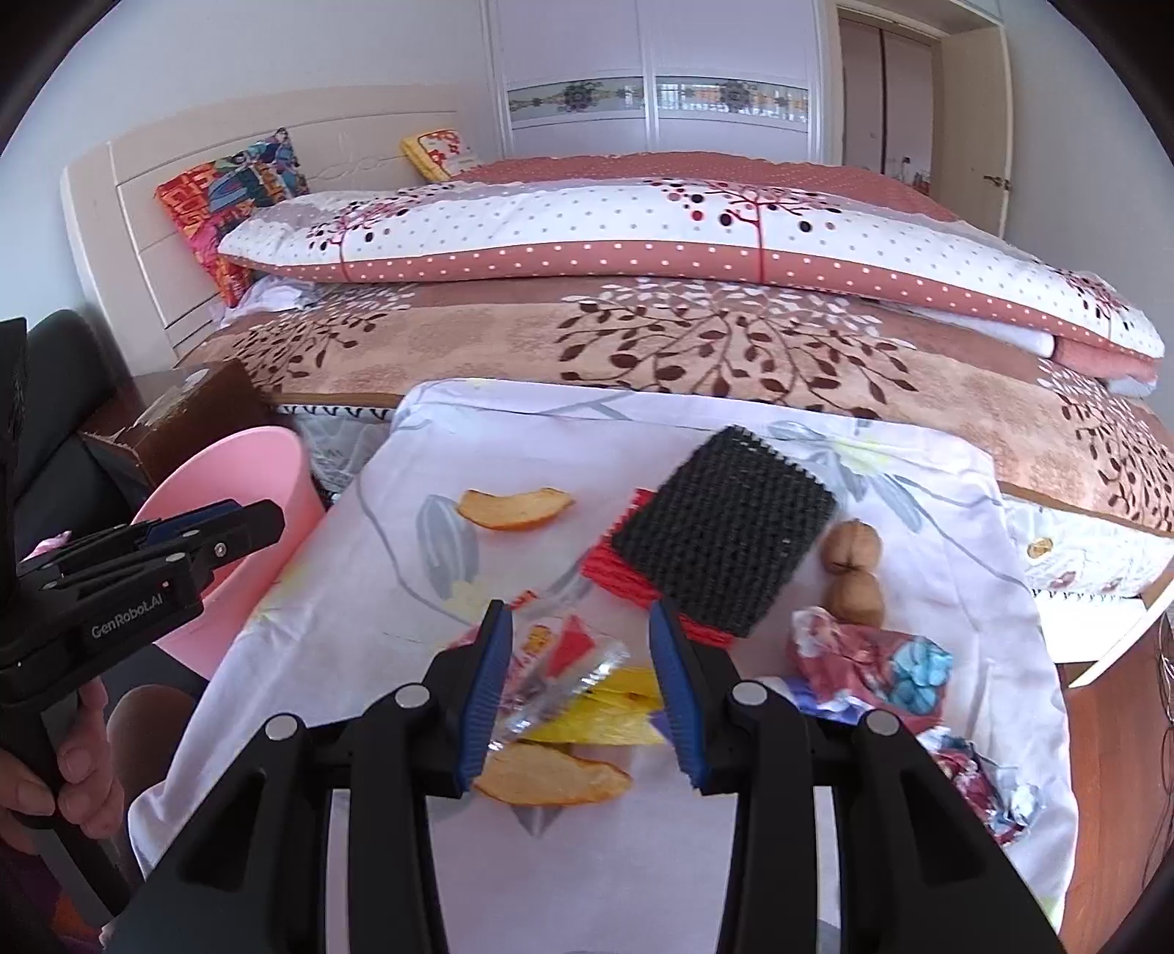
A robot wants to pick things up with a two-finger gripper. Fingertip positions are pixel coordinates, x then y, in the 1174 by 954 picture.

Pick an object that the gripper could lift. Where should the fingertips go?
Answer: [[515, 489], [519, 542]]

